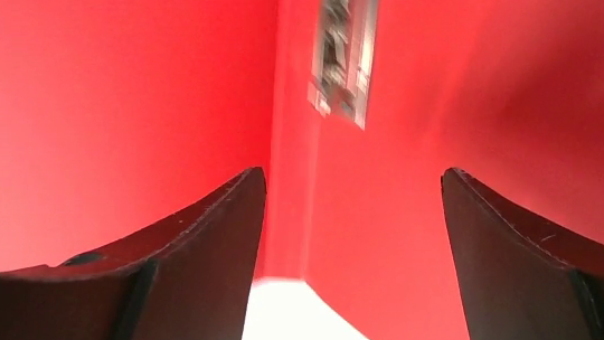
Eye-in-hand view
Along the direction of approach, how far does the clip lie ahead of the tips? Spell it out. Eight centimetres.
